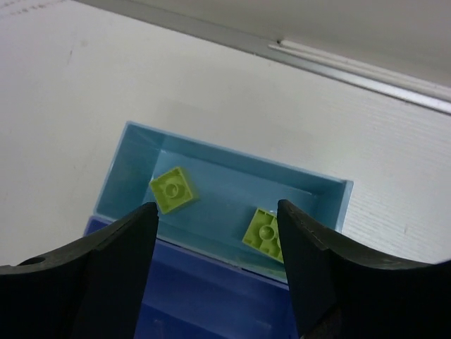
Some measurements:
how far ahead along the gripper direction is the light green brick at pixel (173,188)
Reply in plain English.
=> That'd be 67 millimetres.
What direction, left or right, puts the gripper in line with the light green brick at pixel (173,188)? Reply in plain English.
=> From what I can see, left.
